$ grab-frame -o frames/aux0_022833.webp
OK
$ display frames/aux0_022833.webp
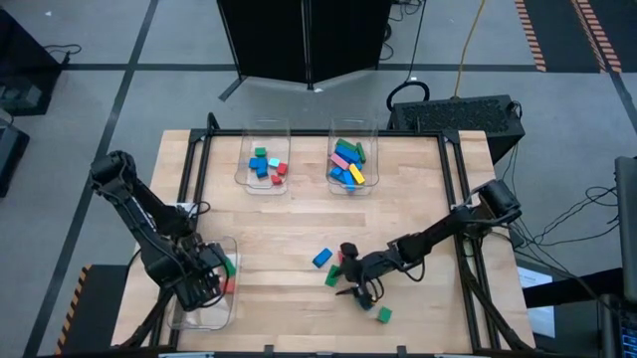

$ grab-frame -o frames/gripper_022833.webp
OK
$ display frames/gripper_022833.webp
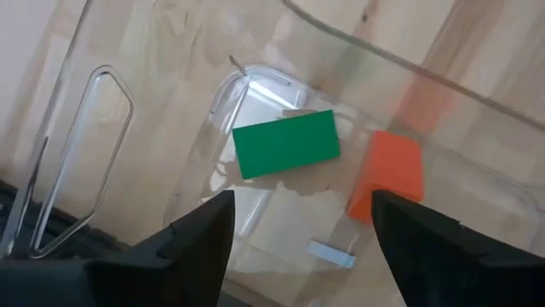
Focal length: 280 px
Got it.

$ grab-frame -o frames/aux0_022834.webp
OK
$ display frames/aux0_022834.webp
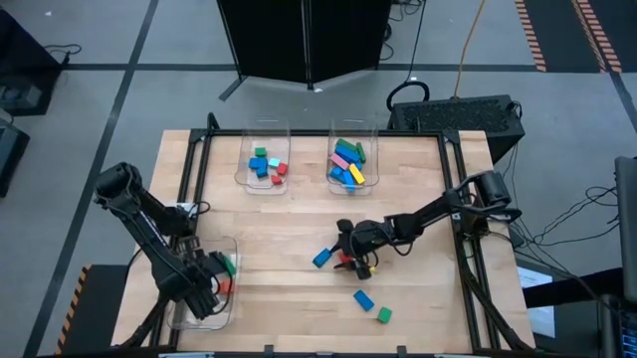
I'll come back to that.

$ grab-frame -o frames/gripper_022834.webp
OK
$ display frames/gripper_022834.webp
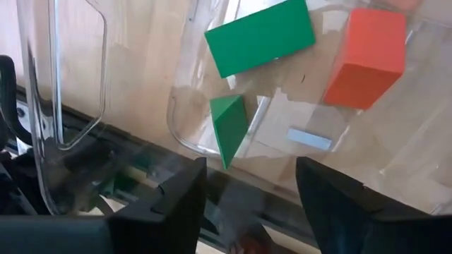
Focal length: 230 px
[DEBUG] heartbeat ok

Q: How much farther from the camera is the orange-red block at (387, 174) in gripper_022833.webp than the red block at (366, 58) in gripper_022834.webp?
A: 0.030 m.
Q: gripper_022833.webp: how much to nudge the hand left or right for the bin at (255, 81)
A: 0.024 m left.
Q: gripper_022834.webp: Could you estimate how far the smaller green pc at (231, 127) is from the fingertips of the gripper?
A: 0.048 m.
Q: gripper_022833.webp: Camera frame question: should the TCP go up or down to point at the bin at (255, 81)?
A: Up.
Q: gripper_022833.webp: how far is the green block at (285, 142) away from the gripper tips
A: 0.064 m.
